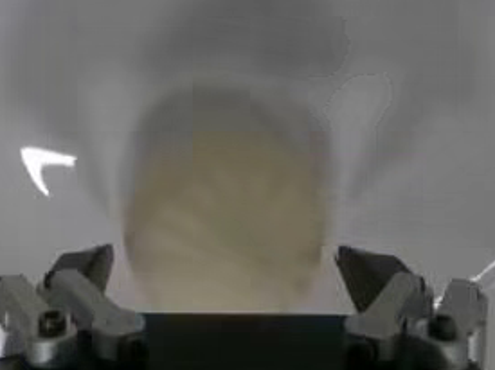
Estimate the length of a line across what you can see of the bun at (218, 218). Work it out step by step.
Actual span ≈ 8.5 cm
Edges: (128, 218), (324, 218)
Apparent span = 324 - 128 = 196 px
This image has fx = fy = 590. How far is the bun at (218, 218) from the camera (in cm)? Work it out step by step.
Depth = focal length * actual span / apparent span = 590 * 8.5 / 196 = 25.6 cm
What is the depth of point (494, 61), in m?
0.249
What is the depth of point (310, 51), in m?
0.246
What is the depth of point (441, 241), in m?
0.263
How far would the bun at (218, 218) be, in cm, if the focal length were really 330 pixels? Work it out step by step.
Depth = focal length * actual span / apparent span = 330 * 8.5 / 196 = 14.3 cm
